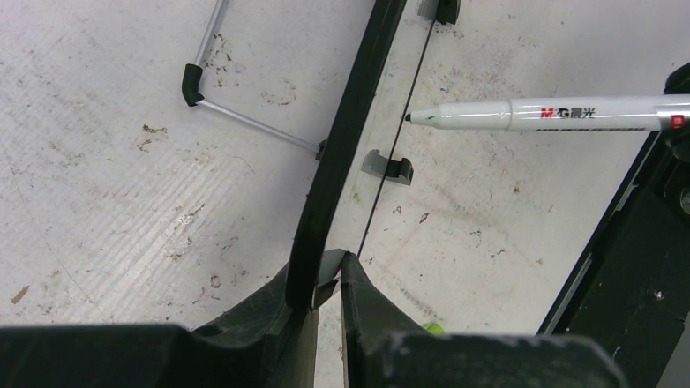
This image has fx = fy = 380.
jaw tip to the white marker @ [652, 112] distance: 0.113 m
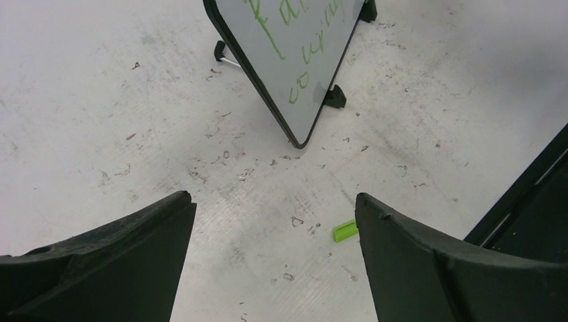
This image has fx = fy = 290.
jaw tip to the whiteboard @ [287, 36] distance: 0.143 m
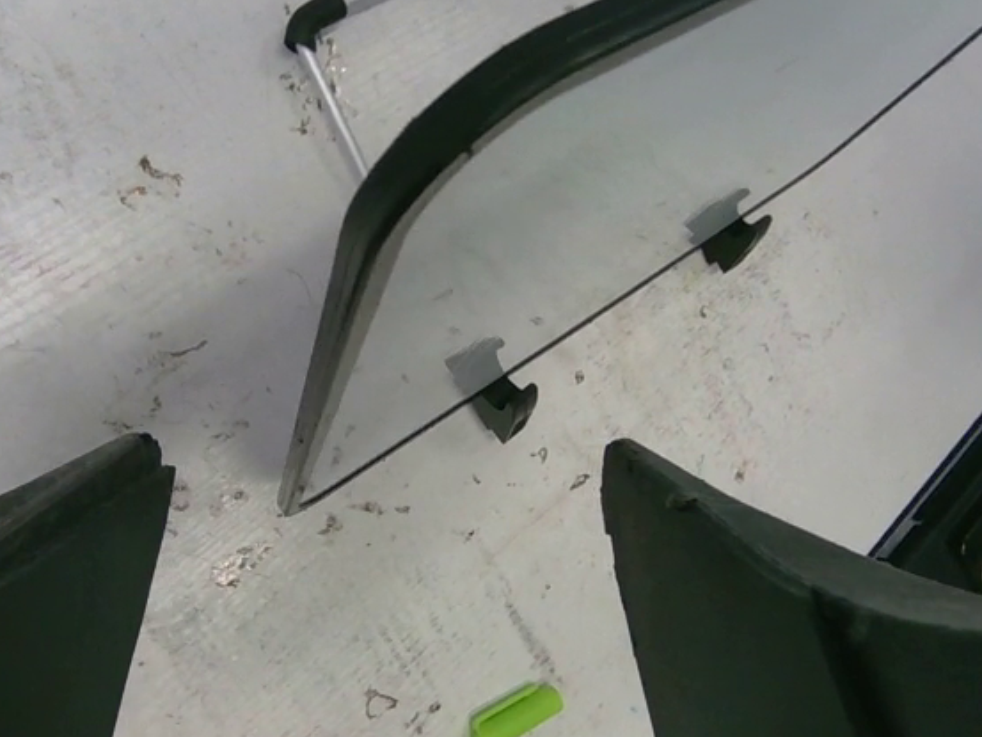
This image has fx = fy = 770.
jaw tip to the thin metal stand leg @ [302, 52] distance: 0.180 m
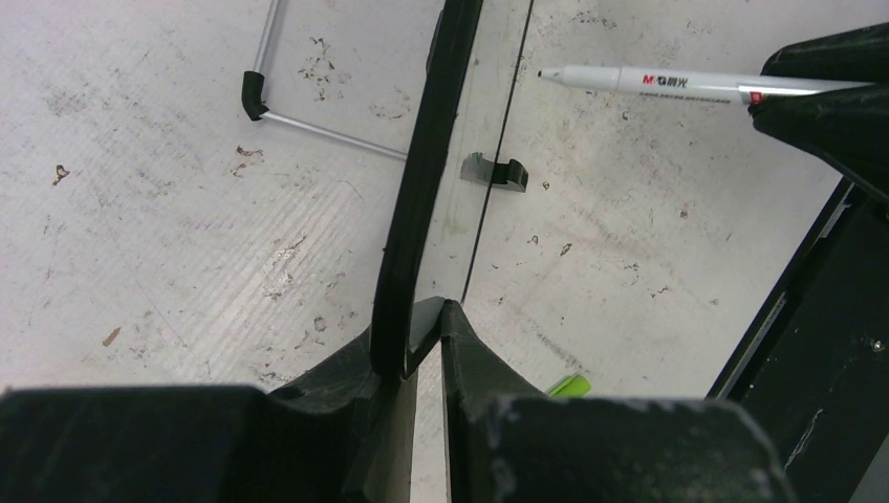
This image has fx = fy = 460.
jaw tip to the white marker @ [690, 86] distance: 0.121 m
